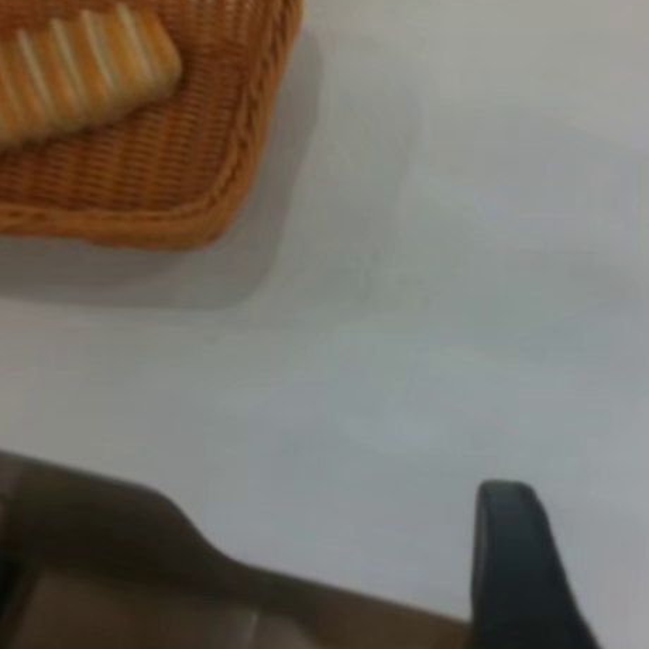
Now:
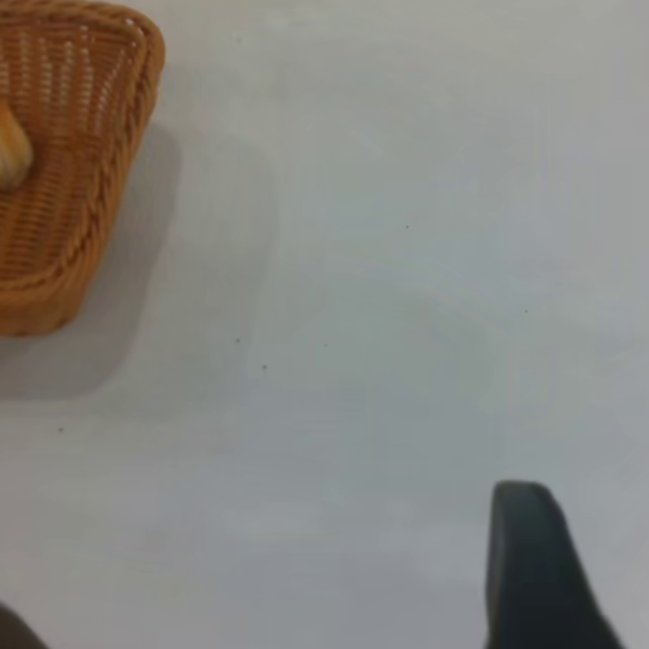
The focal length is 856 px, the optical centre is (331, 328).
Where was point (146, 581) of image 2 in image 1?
[290, 486]
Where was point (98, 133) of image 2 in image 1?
[243, 41]
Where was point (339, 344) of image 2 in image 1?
[478, 264]
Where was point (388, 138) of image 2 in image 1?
[540, 37]
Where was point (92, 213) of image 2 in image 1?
[241, 140]
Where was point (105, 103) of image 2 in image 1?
[250, 10]
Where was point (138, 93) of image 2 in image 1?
[284, 9]
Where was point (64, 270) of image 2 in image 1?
[216, 200]
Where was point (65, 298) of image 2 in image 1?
[217, 225]
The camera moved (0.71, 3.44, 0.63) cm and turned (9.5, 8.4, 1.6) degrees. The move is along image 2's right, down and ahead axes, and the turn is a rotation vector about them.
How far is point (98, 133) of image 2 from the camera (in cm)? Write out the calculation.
Match in image 1: (243, 41)
Lens distortion: small
Without the rotation = (243, 41) rotated by (-9.5, -8.4, -1.6) degrees = (113, 191)
Disparity in y = 191 - 133 = 58 px
Pixels from centre = 191 - 328 = -137 px
Depth = (focal length * move down - pixels from centre * move ahead) / disparity = (856 * 3.44 - (-137) * 0.63) / 58 = (2944.64 - (-86.31)) / 58 = 3030.95 / 58 = 52.3 cm
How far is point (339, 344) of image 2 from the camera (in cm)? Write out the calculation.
Match in image 1: (478, 264)
Lens distortion: small
Without the rotation = (478, 264) rotated by (-9.5, -8.4, -1.6) degrees = (351, 404)
Disparity in y = 404 - 344 = 60 px
Pixels from centre = 404 - 328 = 76 px
Depth = (focal length * move down - pixels from centre * move ahead) / disparity = (856 * 3.44 - 76 * 0.63) / 60 = (2944.64 - 47.88) / 60 = 2896.76 / 60 = 48.3 cm
